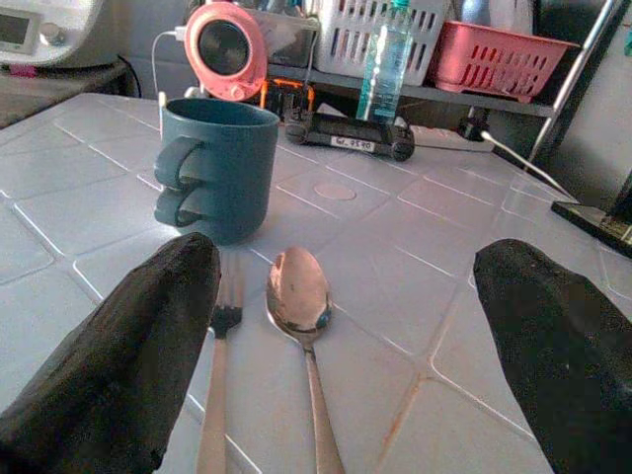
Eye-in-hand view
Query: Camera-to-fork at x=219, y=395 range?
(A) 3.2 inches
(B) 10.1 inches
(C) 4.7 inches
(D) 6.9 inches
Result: D
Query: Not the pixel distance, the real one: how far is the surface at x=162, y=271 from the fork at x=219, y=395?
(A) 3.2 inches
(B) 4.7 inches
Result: B
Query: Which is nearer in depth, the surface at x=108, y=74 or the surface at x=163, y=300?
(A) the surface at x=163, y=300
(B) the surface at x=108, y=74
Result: A
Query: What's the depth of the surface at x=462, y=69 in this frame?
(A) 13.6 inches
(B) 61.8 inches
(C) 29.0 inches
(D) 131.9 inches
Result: C
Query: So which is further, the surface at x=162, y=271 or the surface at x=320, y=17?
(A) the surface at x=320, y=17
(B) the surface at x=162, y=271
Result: A
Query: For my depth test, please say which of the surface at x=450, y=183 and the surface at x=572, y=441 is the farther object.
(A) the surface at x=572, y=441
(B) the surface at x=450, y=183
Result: B
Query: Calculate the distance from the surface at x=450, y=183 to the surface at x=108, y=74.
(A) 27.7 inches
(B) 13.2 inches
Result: A
